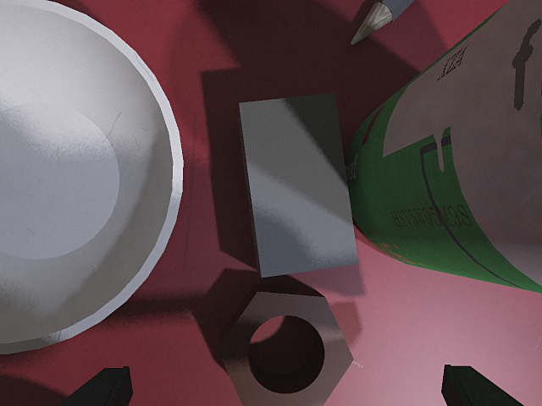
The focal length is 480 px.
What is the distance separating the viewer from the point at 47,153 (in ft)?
0.547

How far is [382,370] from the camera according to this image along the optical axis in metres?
0.177

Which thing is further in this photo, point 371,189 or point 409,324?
point 409,324

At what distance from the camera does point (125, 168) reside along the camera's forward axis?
16.7cm

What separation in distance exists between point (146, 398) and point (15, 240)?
7.2 centimetres

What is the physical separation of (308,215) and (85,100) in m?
0.087

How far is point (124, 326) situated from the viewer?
0.170 metres

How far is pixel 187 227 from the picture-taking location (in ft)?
0.569

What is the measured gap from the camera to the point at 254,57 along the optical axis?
17.9 cm

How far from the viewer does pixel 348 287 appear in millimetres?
177

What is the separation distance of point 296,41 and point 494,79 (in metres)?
0.115

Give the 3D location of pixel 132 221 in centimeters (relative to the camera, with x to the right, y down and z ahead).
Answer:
(-4.7, 0.6, 16.1)

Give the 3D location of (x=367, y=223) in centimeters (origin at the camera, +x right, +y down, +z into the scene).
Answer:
(3.2, 0.7, 16.1)

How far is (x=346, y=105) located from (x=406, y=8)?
4.5cm

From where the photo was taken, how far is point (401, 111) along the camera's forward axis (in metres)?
0.121

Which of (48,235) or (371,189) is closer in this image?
(371,189)

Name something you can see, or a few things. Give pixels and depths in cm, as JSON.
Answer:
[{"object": "block", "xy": [296, 184], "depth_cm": 15.2}, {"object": "bowl", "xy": [77, 172], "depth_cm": 16.7}, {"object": "can", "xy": [461, 158], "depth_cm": 8.7}, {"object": "nut", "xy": [303, 379], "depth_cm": 16.2}]

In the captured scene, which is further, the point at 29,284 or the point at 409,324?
the point at 409,324
